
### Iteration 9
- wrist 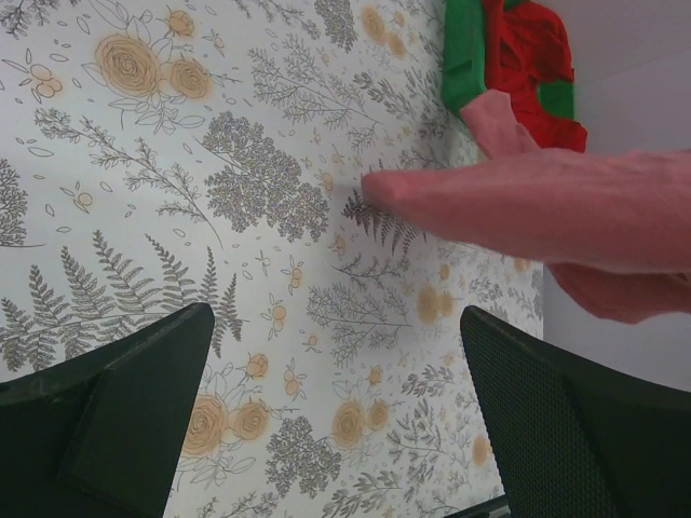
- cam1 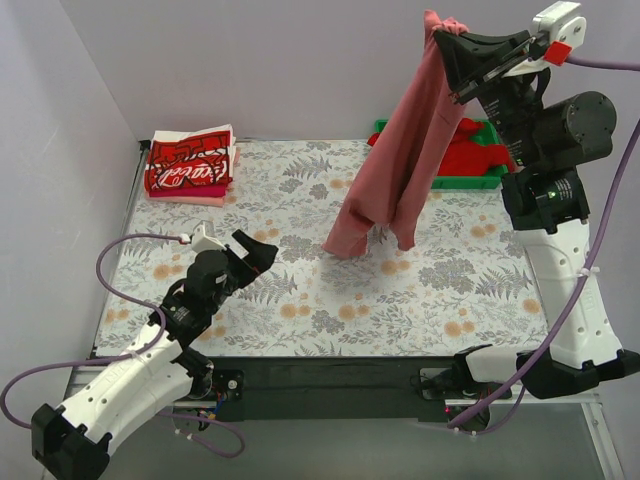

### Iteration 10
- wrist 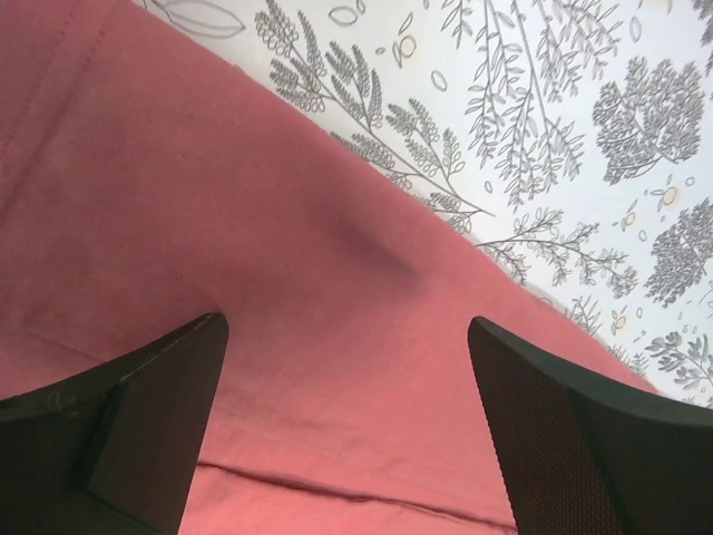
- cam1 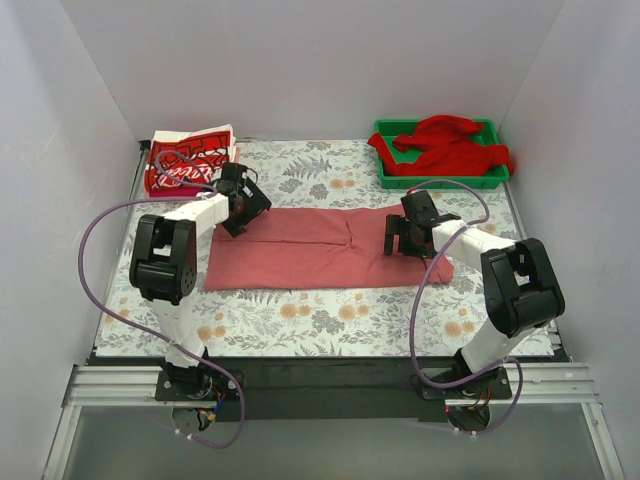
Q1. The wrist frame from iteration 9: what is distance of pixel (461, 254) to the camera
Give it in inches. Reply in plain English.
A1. Estimated at 21.7 inches.

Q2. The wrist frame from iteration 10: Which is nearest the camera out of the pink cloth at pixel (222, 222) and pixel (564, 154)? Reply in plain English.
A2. It's the pink cloth at pixel (222, 222).

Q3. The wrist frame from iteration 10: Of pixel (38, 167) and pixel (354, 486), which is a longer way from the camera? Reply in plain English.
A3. Pixel (354, 486), by depth.

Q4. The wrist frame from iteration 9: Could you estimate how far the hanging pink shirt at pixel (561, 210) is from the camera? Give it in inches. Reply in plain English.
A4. 10.9 inches.

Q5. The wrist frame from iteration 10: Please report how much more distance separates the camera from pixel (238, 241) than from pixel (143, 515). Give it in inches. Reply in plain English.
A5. Roughly 1.9 inches.

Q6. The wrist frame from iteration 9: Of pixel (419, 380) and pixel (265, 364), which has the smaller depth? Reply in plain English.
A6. Pixel (265, 364), it seems.

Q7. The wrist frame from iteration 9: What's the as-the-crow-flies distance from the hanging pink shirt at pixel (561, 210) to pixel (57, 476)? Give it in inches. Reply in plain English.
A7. Around 11.5 inches.

